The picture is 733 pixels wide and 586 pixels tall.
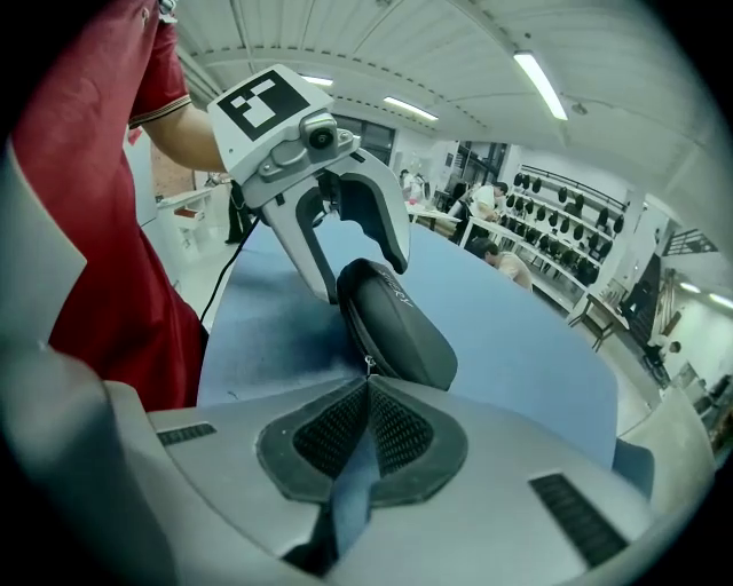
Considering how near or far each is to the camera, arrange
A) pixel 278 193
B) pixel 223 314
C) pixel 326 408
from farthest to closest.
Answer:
pixel 223 314
pixel 278 193
pixel 326 408

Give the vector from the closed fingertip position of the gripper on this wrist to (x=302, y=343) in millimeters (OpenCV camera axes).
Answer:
(-59, -2, 54)

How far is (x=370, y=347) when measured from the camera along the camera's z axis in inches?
4.98

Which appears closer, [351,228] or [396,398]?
[396,398]

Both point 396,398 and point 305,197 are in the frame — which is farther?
point 305,197

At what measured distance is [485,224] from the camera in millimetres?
2273

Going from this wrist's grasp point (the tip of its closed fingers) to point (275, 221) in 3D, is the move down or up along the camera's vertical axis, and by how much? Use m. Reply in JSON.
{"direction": "up", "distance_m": 0.108}

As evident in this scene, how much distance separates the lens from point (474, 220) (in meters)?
2.309

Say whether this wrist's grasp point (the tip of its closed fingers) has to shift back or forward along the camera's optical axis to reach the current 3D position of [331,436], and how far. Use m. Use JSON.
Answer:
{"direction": "back", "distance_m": 0.034}

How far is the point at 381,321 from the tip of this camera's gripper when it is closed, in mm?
41

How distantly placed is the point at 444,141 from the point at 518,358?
19.300 ft

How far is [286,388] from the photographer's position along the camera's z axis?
0.122 meters

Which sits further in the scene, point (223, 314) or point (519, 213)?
point (519, 213)

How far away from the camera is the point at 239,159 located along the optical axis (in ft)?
0.269

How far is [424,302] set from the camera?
249 millimetres

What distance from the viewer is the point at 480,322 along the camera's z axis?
0.763 ft

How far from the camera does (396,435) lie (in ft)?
0.248

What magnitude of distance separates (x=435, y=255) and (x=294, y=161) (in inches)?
15.39

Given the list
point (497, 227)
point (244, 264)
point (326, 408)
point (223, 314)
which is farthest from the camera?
point (497, 227)

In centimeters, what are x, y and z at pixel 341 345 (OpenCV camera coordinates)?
(-2.8, 5.4, 16.8)

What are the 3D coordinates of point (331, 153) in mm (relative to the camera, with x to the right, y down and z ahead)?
(-31, -110, 115)

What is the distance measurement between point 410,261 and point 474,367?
9.82 inches

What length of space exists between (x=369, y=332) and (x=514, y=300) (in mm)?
362

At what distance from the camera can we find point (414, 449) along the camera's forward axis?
0.061m

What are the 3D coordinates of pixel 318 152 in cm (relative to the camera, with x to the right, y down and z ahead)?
(-3.9, -10.8, 10.9)

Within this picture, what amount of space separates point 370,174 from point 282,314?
0.558 ft

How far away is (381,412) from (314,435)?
0.044 m
